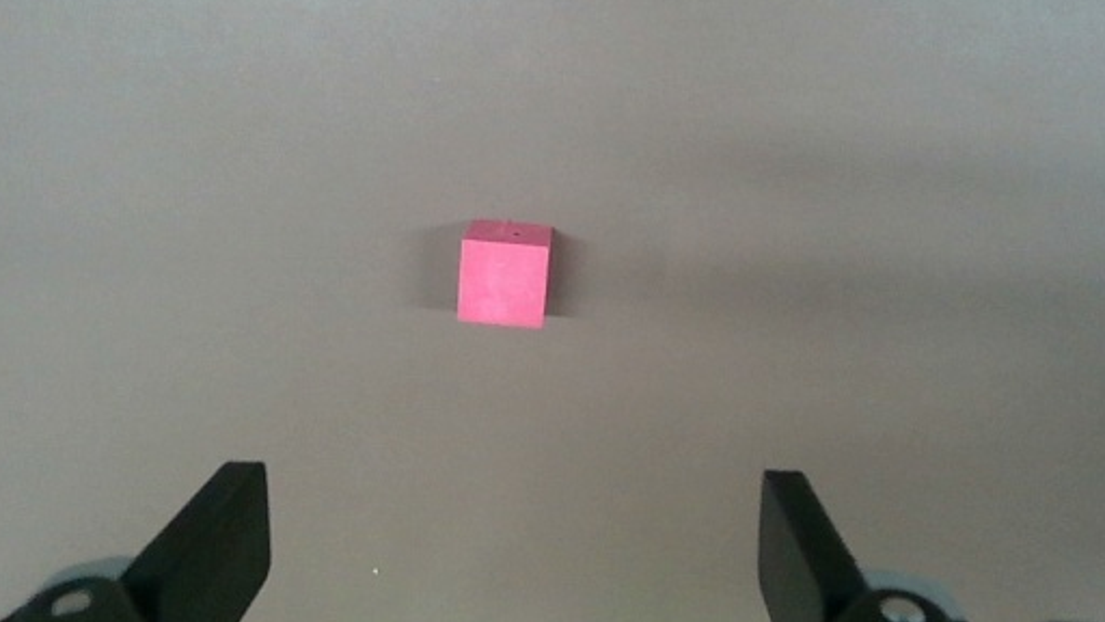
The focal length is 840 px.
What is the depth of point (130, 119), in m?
0.613
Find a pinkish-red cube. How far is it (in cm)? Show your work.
Position in the image: (506, 255)
Edges: (461, 269), (547, 277)
Span in pixels = sqrt((547 - 461)^2 + (277 - 269)^2) = 86 px
True span: about 5.9 cm
Distance from the camera = focal length * true span / span in pixels = 840 * 5.9 / 86 = 57.6 cm
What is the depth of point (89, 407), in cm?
65.8
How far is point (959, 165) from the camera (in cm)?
61.4
